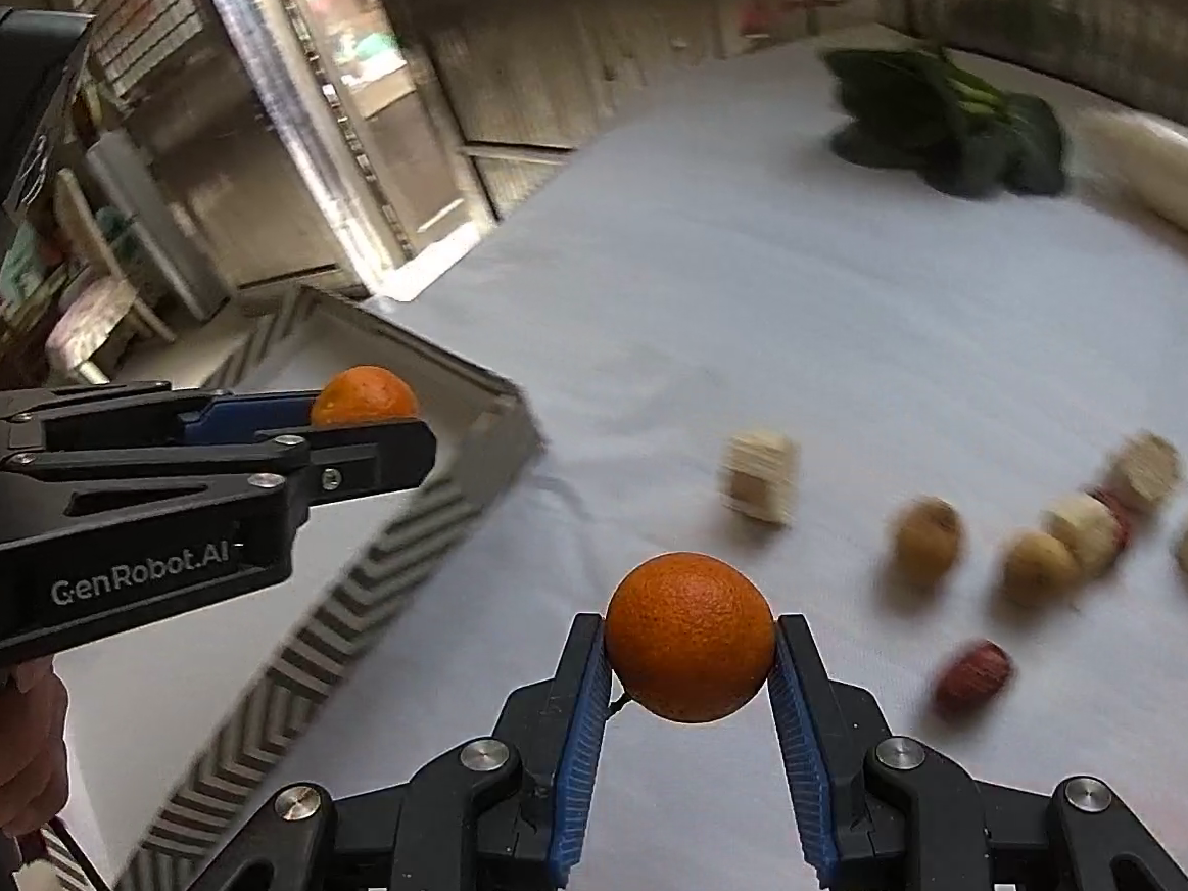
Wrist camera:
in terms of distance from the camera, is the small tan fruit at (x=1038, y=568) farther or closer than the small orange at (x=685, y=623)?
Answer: farther
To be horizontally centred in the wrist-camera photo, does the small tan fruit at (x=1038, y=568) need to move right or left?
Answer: left
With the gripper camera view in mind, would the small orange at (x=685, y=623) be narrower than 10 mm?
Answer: No.
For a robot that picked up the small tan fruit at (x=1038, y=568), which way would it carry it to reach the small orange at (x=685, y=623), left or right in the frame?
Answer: left
